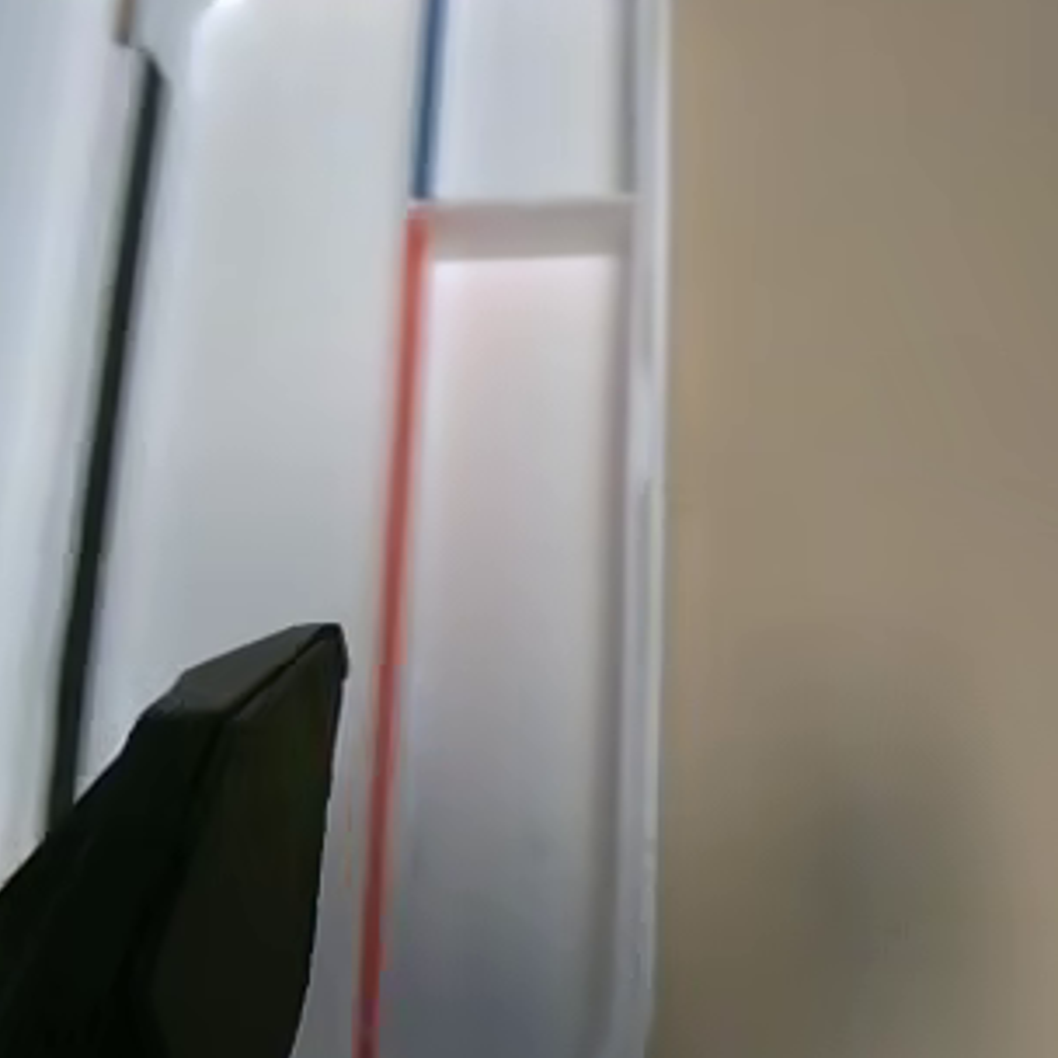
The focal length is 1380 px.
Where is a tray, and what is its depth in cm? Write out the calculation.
Position in the image: (509, 544)
Edges: (111, 498), (664, 510)
Size in pixels = sqrt((664 - 111)^2 + (510 - 498)^2) = 553 px
True size ≈ 8.4 cm
Distance = focal length * true size / size in pixels = 1380 * 8.4 / 553 = 21.0 cm
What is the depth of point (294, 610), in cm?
20.5
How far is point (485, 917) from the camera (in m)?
0.194
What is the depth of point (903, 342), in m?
0.221
